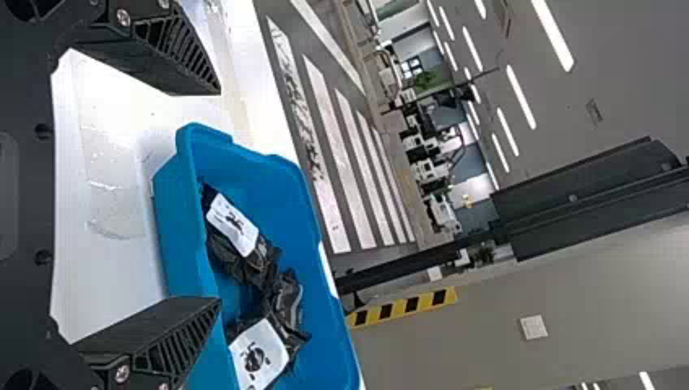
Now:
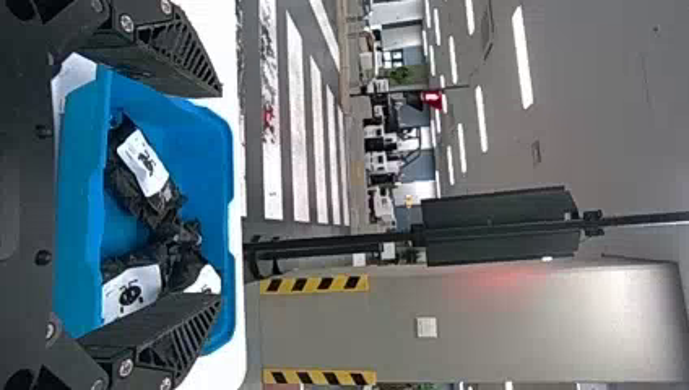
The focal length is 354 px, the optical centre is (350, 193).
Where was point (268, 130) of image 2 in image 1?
[315, 168]
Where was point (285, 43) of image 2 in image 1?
[309, 83]
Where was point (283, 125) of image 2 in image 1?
[327, 159]
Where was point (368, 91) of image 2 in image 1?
[396, 105]
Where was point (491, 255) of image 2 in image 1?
[586, 233]
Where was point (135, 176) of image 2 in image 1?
[229, 238]
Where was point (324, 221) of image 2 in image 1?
[390, 243]
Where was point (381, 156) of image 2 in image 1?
[427, 164]
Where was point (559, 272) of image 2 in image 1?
[667, 233]
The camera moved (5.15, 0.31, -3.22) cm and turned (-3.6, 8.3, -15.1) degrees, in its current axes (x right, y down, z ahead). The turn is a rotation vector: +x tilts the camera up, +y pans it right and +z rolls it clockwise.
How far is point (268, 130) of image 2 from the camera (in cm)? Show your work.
In image 1: (315, 168)
Lens distortion: small
Corrected for the turn = (315, 168) rotated by (3.6, -8.3, 15.1) degrees = (273, 129)
Disparity in x = 273 - 268 = 5 px, too small to triangulate
Estimated depth ~ 301.2 cm
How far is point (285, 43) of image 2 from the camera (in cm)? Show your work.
In image 1: (309, 83)
Lens distortion: small
Corrected for the turn = (309, 83) rotated by (3.6, -8.3, 15.1) degrees = (290, 41)
Disparity in x = 290 - 285 = 5 px, too small to triangulate
Estimated depth ~ 363.5 cm
